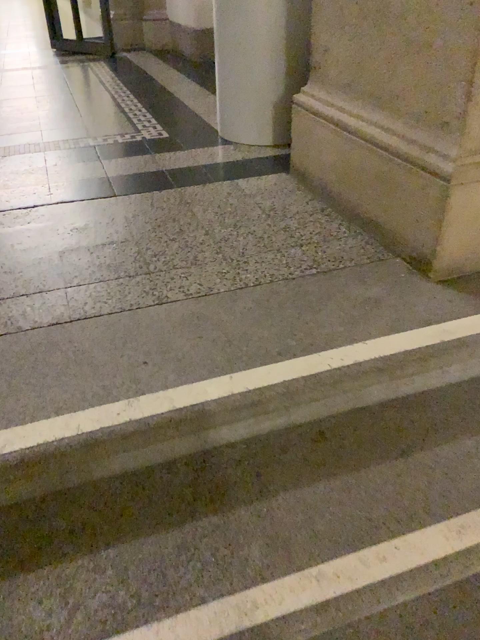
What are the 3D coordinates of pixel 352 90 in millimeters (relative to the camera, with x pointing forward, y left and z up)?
(1468, -314, 617)

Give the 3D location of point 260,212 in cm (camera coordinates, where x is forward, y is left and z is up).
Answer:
(163, -6, 31)

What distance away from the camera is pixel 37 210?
1.71 meters

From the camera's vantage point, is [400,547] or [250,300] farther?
[250,300]

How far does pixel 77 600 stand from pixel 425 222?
1008 mm

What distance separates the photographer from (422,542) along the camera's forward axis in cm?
86

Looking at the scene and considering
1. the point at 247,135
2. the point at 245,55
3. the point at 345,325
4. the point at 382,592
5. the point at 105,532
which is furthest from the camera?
the point at 247,135

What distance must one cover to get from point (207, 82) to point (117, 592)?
354 centimetres

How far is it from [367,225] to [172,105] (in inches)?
76.4

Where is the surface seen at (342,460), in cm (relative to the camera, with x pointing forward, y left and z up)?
(101, -20, -28)

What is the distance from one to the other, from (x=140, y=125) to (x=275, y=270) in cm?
164

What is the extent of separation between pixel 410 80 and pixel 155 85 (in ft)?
9.09

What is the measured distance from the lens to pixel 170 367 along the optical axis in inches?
39.9

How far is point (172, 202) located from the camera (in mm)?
1725

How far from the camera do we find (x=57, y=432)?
0.87m

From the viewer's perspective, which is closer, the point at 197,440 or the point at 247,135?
the point at 197,440

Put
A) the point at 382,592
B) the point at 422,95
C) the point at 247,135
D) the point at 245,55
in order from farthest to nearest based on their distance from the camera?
the point at 247,135 → the point at 245,55 → the point at 422,95 → the point at 382,592

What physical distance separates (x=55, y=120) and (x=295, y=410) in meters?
2.34

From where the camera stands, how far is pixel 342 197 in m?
1.56

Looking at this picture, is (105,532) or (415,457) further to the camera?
(415,457)

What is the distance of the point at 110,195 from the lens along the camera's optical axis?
5.92 feet

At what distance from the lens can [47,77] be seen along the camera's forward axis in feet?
12.6

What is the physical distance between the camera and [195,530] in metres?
0.89
